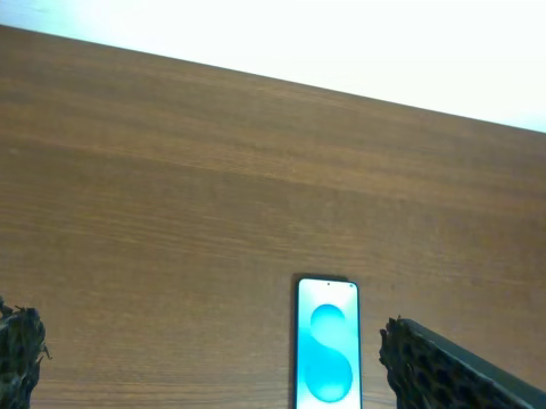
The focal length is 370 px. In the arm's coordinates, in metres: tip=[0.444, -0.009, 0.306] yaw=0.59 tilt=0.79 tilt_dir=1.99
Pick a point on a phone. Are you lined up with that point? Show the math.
Phone: pixel (327, 365)
Spot straight below the gripper: (165, 329)
Gap right in the picture ≈ 0.179 m
Gap up in the picture ≈ -0.037 m
Picture right, in the arm's axes = (cos(yaw), sin(yaw)) = (cos(0.59), sin(0.59)) = (0.831, 0.556)
Picture up, in the arm's axes = (-sin(yaw), cos(yaw)) = (-0.556, 0.831)
Move = gap right × picture right + gap up × picture up = 0.179 × (0.831, 0.556) + (-0.037) × (-0.556, 0.831) = (0.169, 0.069) m
Target = tip + move = (0.444, -0.009) + (0.169, 0.069) = (0.613, 0.060) m
Length of the move = √(0.169² + 0.069²) = 0.183 m
Lined up (within 0.02 m)? 0.183 ≥ 0.02, so no
